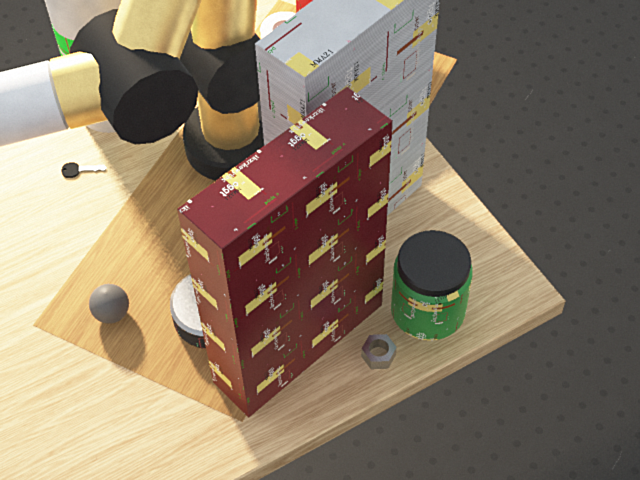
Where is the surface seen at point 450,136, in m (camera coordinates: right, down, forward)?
(0.277, -0.220, 2.280)

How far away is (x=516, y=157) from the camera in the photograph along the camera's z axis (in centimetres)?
224.4

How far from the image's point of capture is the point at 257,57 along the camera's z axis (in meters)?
0.961

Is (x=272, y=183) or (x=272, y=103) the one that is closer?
(x=272, y=183)

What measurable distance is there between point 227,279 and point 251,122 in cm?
39.2

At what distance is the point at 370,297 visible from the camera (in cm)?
113.3

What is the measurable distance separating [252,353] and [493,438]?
3.202ft

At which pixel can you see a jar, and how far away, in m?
(431, 285), 1.067 m

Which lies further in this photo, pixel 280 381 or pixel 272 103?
pixel 280 381

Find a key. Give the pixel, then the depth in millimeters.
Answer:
(76, 169), 1285 millimeters

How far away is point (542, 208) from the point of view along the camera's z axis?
2.166 metres

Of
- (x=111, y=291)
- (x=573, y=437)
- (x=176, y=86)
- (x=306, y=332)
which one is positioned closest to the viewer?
(x=176, y=86)

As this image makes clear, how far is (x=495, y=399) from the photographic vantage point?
192.2 centimetres

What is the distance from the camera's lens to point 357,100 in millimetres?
937

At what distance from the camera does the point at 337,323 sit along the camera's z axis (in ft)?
3.646

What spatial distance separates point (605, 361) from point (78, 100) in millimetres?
1279

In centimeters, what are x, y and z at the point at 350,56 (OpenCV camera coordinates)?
(2.7, -16.5, 96.3)

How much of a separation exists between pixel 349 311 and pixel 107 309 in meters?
0.256

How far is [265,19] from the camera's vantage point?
4.609ft
